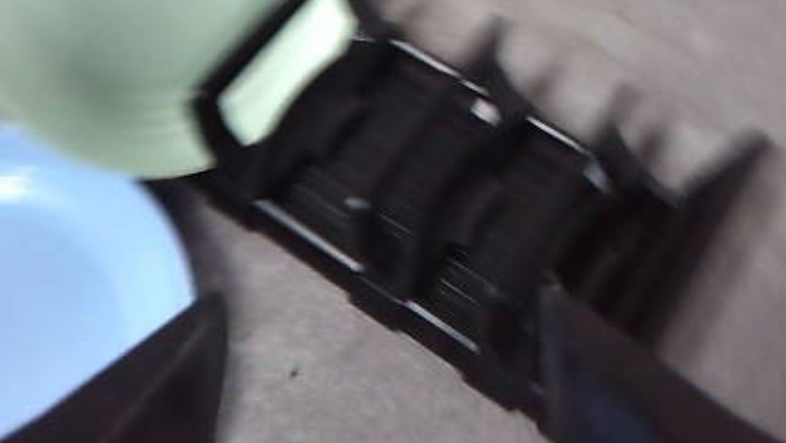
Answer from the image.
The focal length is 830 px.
Tell me the sideways offset of the rack seen at 467,203 relative to the end effector.
[a] right: 37 millimeters
[b] left: 37 millimeters
[a]
From the tips of the fingers, how far forward along the approach axis is the rack seen at 467,203?
[a] 213 millimeters
[b] 411 millimeters
[a]
